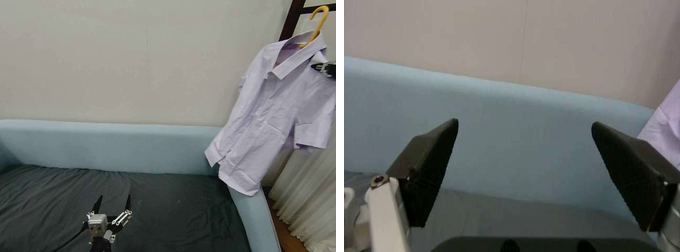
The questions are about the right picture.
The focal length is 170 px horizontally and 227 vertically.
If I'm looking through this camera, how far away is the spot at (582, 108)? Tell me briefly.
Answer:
The depth of the spot at (582, 108) is 0.357 m.
